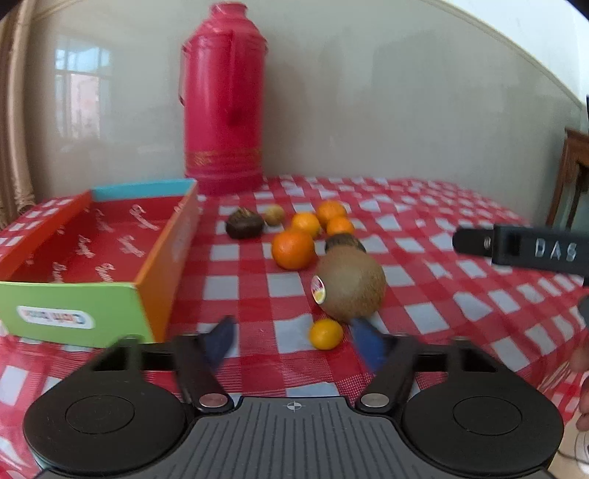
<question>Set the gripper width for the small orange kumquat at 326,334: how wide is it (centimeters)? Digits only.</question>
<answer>2.4</answer>
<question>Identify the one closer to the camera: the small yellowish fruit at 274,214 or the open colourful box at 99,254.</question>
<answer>open colourful box</answer>
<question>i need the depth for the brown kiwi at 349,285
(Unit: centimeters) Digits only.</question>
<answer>18.6</answer>
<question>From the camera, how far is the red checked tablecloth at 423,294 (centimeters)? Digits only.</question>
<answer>23.3</answer>
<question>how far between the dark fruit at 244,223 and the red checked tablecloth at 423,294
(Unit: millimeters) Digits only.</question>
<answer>204</answer>
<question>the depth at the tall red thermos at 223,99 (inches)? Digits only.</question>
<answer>14.5</answer>
